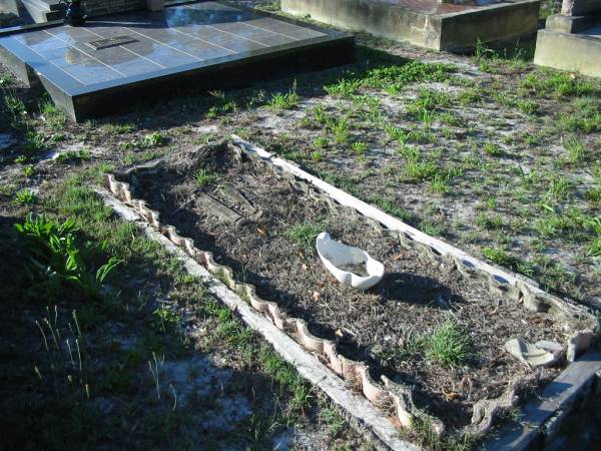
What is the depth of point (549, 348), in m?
3.539
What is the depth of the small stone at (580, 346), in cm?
347.5
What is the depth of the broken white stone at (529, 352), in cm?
351.4
